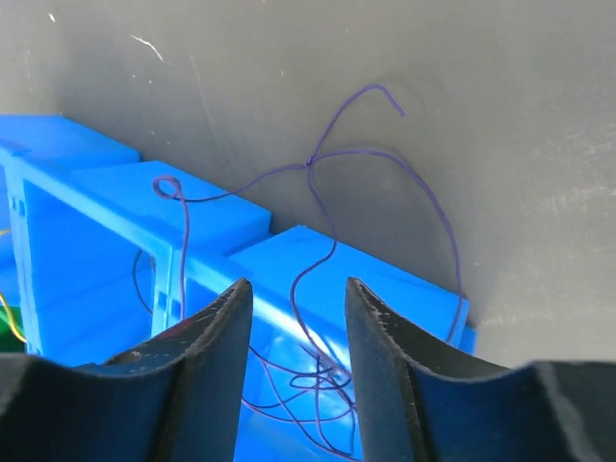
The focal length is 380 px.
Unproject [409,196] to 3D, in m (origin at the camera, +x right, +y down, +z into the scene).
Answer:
(0.063, -0.023, 0.235)

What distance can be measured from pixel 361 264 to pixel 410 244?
0.111 ft

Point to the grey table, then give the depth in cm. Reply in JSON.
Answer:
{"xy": [500, 115], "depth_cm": 19.8}

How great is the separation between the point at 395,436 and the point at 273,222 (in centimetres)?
23.4

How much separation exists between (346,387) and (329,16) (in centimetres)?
26.5

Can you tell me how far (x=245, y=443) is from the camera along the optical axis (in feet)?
1.126

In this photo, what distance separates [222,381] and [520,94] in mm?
196

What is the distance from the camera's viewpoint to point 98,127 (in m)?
0.370

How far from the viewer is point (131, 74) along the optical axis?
0.328 m

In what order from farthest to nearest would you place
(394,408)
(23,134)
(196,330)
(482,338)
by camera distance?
(23,134), (482,338), (196,330), (394,408)

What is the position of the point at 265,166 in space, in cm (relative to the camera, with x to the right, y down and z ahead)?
(-3.2, -5.1, 28.3)

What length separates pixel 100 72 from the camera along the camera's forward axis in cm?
34.7

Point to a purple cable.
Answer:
(310, 162)

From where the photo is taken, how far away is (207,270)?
18.3 cm

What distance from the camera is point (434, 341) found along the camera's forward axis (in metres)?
0.087

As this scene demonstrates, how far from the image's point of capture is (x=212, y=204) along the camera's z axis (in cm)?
27.7

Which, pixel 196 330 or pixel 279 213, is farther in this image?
pixel 279 213

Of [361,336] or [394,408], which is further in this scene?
[361,336]

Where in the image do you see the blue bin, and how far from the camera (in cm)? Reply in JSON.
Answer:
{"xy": [226, 219], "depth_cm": 25.9}

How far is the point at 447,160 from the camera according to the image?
0.218 meters
